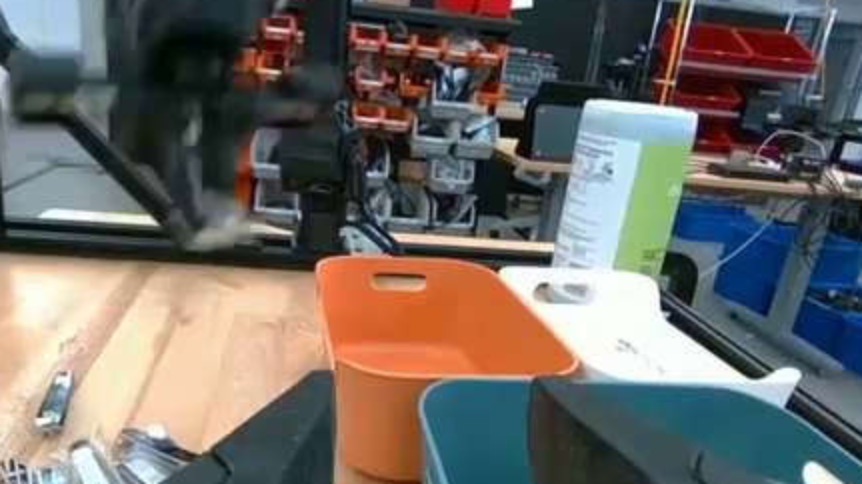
The orange tray at 427,321 closer than 20 centimetres to the fingertips?
No
